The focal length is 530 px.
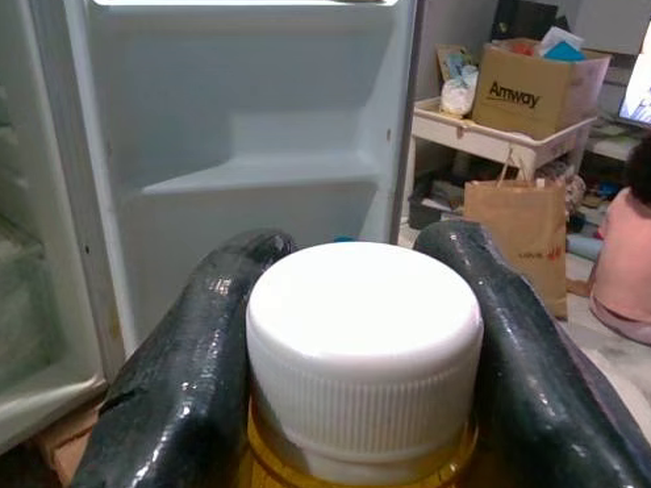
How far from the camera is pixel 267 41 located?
0.595 meters

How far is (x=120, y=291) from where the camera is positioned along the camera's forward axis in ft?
2.123

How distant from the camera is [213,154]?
0.652 metres

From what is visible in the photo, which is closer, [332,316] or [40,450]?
[332,316]

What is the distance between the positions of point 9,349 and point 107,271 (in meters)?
0.237

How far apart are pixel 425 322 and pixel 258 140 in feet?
2.032

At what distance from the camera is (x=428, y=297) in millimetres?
69

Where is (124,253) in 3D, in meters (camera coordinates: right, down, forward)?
(-0.239, 0.011, 0.607)

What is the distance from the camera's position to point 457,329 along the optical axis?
2.51 inches

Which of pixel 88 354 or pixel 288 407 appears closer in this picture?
pixel 288 407

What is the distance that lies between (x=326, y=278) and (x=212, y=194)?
56.5cm

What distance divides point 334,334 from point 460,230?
0.131ft

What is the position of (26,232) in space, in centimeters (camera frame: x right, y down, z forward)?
(-45.5, -1.8, 77.1)

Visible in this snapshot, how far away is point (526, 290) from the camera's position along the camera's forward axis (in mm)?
73

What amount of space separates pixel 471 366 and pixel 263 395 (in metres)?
0.026

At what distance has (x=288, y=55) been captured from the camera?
0.612 metres

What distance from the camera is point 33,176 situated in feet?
2.273

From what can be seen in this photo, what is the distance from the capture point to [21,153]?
0.686m

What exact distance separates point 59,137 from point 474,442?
0.670 metres

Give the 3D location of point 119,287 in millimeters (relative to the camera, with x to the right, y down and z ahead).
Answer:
(-260, 54, 645)

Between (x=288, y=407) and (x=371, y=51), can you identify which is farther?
(x=371, y=51)
